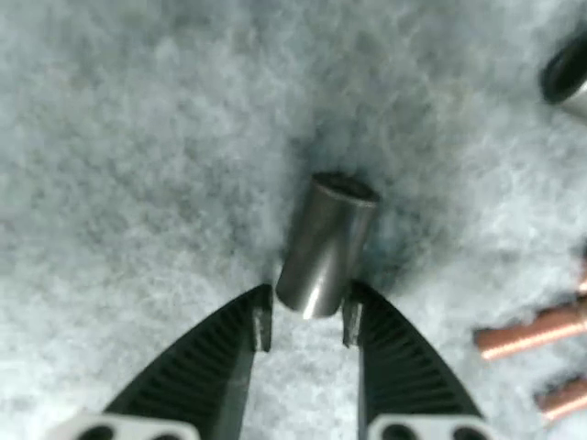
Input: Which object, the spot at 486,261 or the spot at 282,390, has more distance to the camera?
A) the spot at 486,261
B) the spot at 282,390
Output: B
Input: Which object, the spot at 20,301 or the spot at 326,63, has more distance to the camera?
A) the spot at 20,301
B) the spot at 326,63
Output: A
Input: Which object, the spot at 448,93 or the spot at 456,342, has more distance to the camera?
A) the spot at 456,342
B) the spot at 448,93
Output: A
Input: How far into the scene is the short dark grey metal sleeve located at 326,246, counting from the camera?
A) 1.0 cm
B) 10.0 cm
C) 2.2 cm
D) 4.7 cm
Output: B
